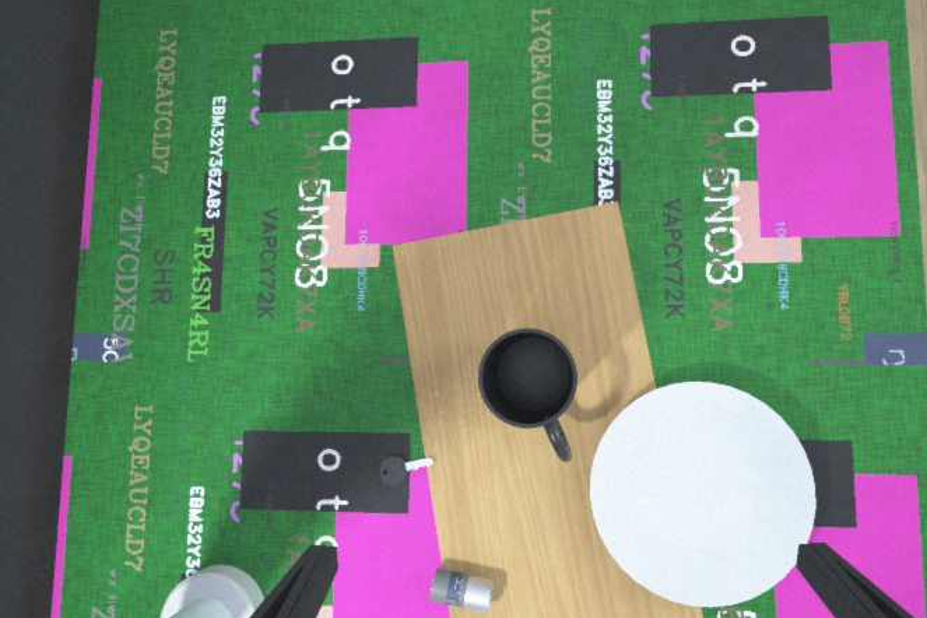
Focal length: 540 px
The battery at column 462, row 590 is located 0.405 metres from the end effector's fingertips.
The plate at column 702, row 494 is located 0.413 metres from the end effector's fingertips.
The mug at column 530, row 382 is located 0.387 metres from the end effector's fingertips.
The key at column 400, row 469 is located 0.416 metres from the end effector's fingertips.
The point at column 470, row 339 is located 0.401 metres from the end effector's fingertips.
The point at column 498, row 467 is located 0.398 metres from the end effector's fingertips.
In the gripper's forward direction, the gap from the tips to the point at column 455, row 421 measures 0.372 metres.
